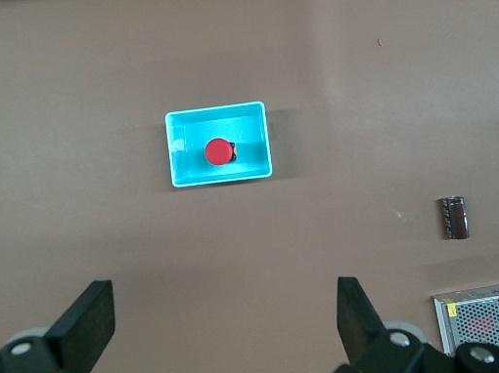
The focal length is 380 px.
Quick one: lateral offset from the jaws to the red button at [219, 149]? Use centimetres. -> left 3.5
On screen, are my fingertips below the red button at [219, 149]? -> yes
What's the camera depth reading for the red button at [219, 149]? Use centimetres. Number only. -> 53.1
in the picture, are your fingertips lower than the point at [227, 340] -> no
